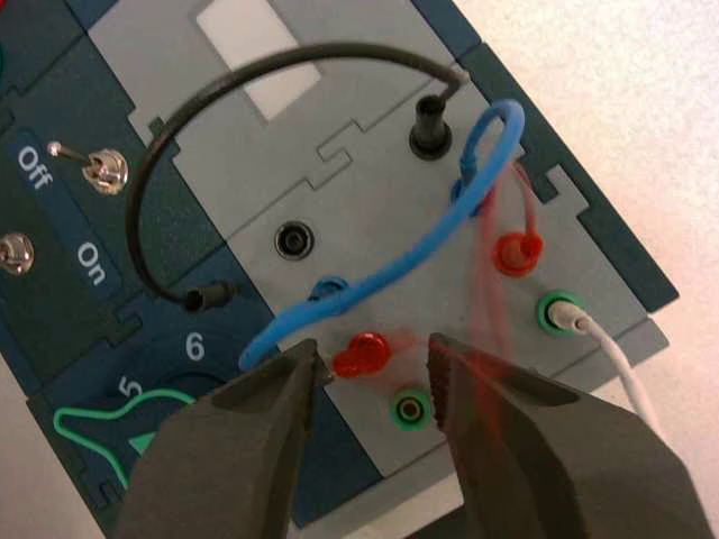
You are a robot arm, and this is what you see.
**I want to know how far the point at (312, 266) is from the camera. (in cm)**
16.3

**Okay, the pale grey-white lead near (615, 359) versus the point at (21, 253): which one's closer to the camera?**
pale grey-white lead near (615, 359)

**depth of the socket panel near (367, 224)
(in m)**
0.159

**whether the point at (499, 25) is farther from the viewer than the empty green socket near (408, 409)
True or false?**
true

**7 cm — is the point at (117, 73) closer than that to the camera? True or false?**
false

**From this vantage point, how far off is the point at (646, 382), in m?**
0.224

